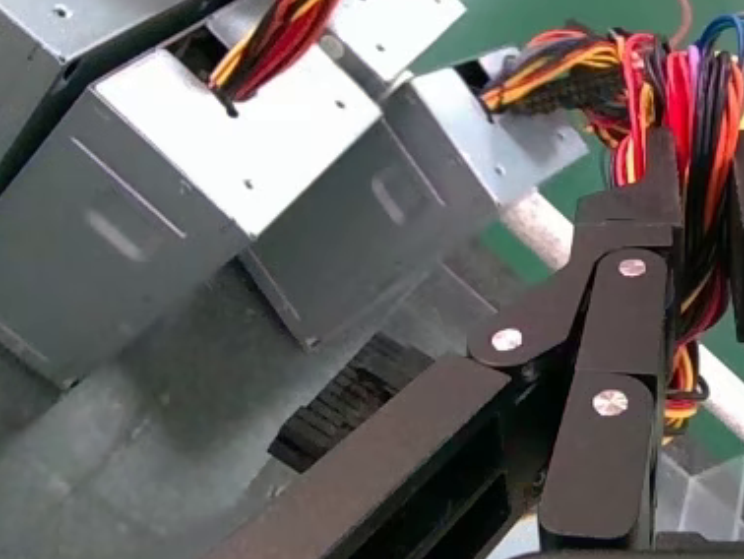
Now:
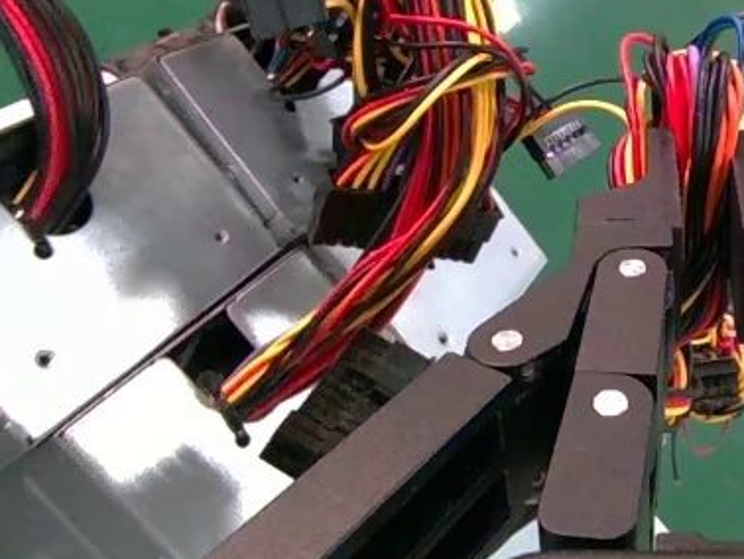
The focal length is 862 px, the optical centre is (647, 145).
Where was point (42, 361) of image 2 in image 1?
[60, 14]
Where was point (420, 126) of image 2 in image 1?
out of view
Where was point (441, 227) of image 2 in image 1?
out of view
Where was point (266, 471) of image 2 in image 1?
[246, 123]
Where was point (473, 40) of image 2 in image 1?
out of view
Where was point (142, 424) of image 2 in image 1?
[143, 80]
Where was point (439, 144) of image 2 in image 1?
out of view
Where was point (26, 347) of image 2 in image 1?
[45, 3]
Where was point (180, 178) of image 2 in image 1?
out of view
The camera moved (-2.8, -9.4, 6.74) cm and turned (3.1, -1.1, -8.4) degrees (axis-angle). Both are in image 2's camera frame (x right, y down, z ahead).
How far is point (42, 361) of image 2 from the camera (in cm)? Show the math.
Match in image 1: (60, 14)
Lens distortion: too large to triangulate
Depth by eye ~ 18.1 cm
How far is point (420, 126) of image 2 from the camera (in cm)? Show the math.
Match in image 1: out of view, so can't triangulate
Depth by eye ~ 23.4 cm
